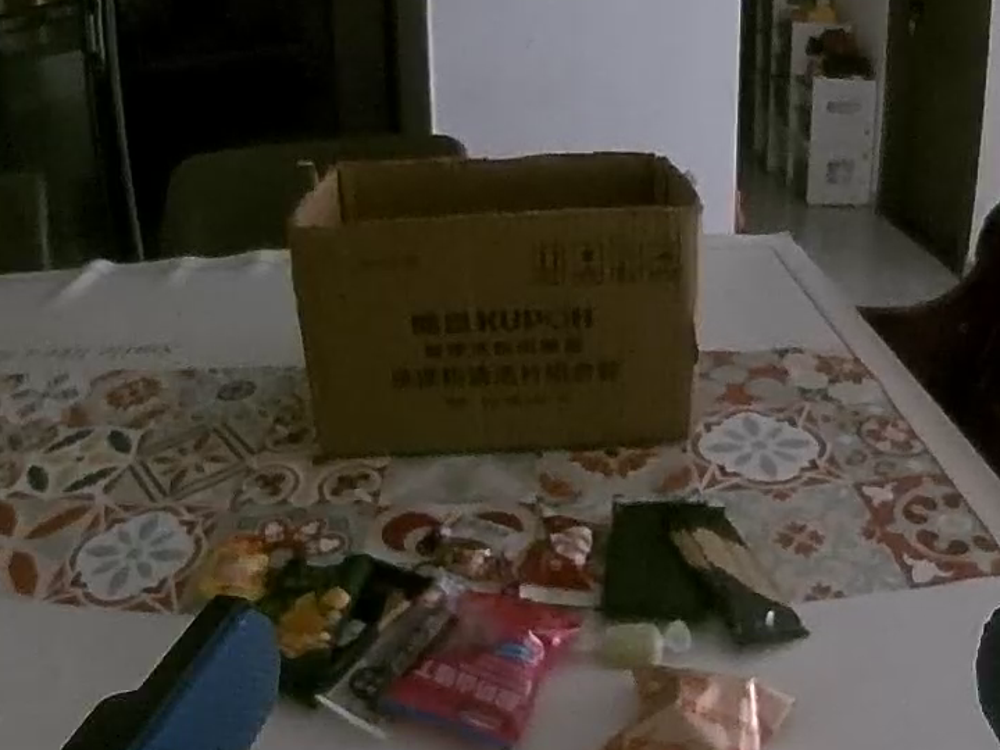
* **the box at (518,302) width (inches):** 8.9
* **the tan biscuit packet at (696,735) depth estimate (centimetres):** 27.8
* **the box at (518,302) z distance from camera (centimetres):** 47.3
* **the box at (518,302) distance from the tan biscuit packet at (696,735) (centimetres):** 26.6
